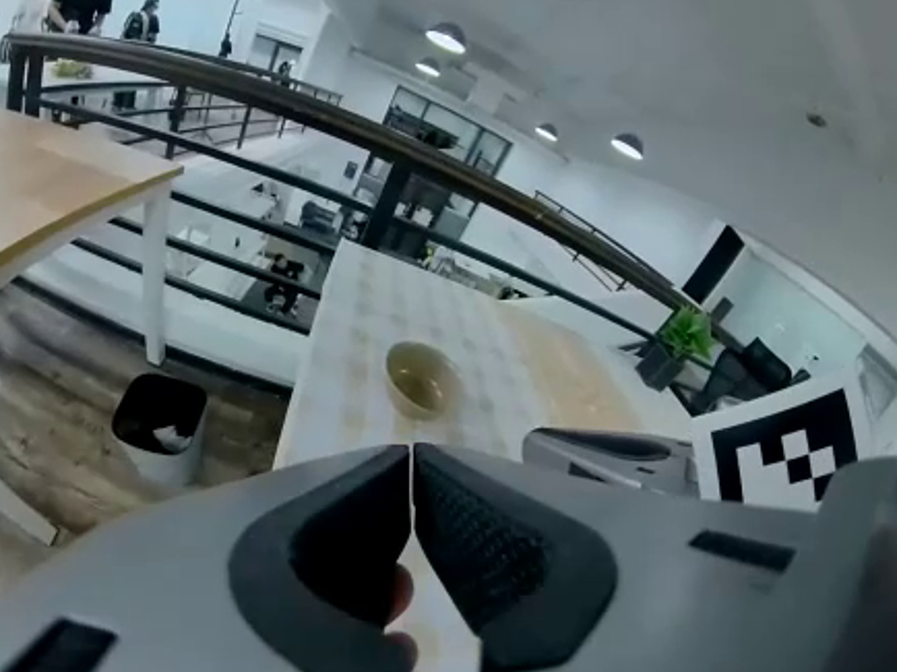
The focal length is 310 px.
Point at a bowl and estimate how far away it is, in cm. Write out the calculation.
Pixel: (422, 381)
Edge pixels: (387, 380), (459, 380)
Size in the image = 459 − 387 = 72 px
Real size ≈ 10.0 cm
Depth = focal length × real size ÷ size in the image = 310 × 10.0 ÷ 72 = 43.1 cm
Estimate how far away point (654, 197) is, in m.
4.426
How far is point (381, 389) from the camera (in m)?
0.402
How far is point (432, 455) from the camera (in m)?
0.098
